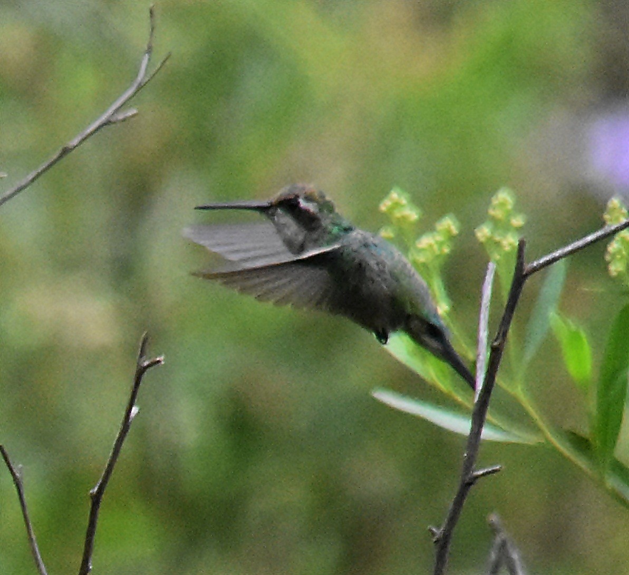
real length of the hummingbird at (325, 267) ... 10.9 cm.
length (the green leaf at (446, 416)) ... 5.2 cm.
distance from the hummingbird at (325, 267) to the green leaf at (446, 416) ... 6.6 cm.
